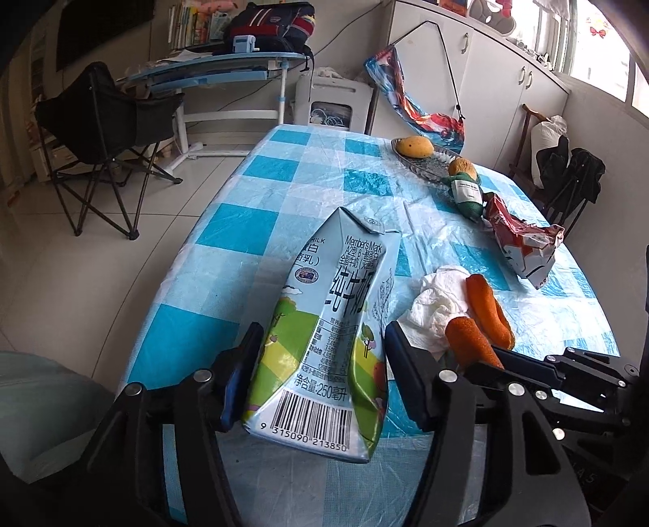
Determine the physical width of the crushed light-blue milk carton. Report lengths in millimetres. 46
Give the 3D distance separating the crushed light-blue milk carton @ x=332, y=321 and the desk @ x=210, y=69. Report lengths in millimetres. 1134
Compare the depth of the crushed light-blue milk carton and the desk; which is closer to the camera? crushed light-blue milk carton
